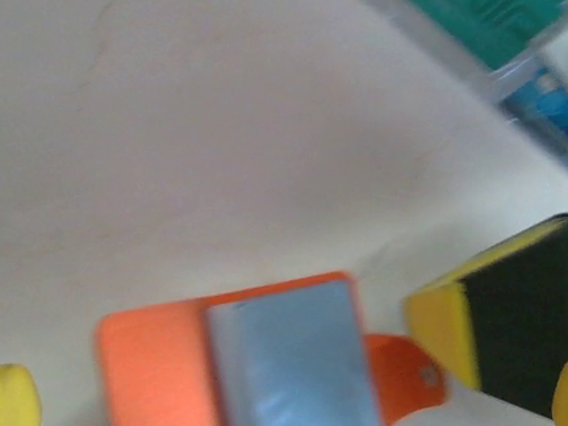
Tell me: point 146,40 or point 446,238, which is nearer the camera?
point 146,40

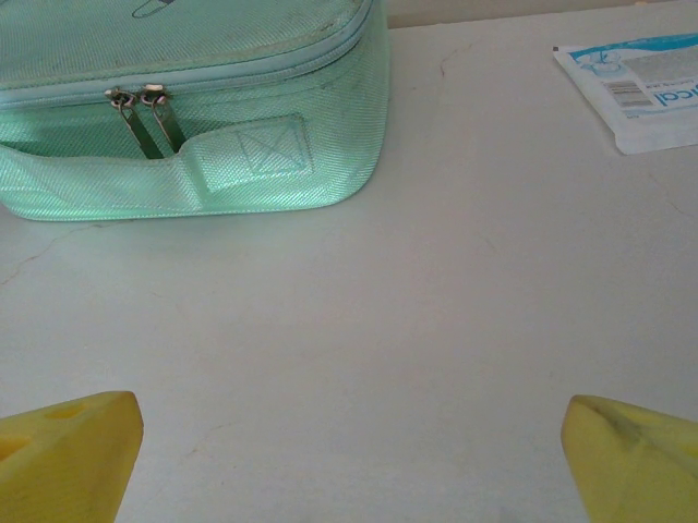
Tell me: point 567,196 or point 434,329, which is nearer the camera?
point 434,329

